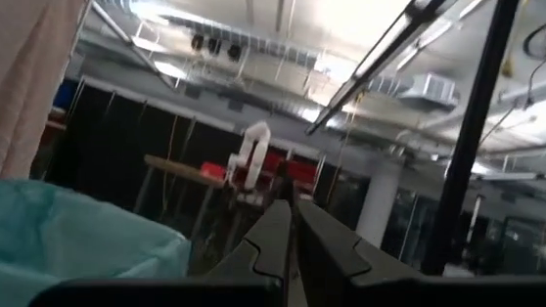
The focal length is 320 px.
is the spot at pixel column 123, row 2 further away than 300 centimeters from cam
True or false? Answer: True
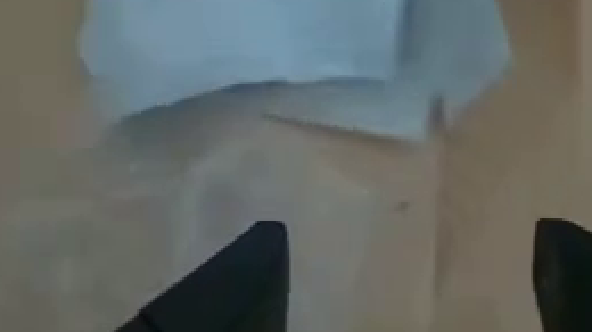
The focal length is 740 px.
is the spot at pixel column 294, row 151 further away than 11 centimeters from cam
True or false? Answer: True
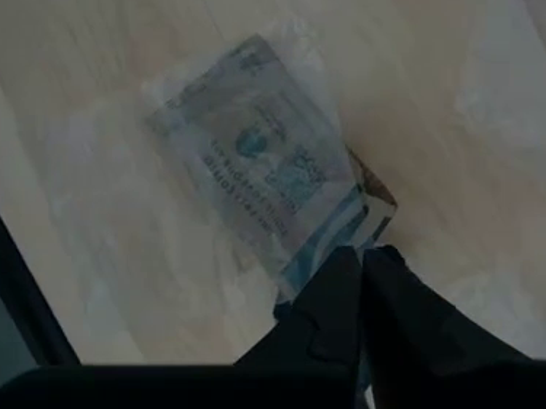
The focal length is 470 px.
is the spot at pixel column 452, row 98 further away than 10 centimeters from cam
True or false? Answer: True
